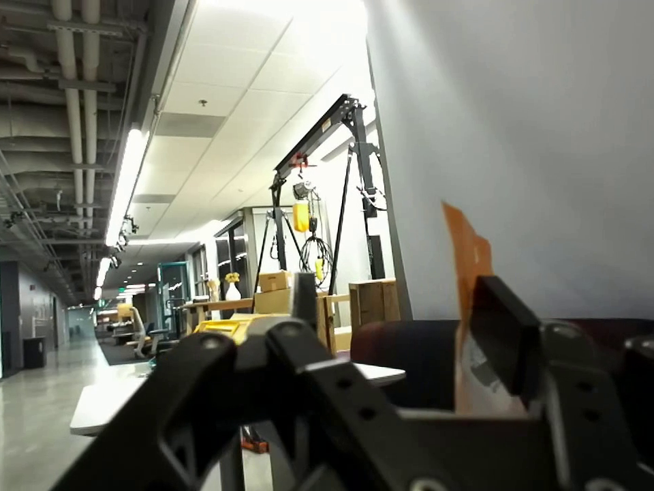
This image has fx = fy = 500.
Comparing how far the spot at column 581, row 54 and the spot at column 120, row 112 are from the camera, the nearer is the spot at column 581, row 54.
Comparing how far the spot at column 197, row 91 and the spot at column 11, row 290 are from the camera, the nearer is the spot at column 197, row 91.
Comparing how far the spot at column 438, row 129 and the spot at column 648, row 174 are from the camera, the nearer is the spot at column 648, row 174.
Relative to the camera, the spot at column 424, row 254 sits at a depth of 2.18 metres.
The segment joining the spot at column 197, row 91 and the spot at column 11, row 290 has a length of 5.28 metres.
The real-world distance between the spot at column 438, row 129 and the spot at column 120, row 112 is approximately 3.93 metres.
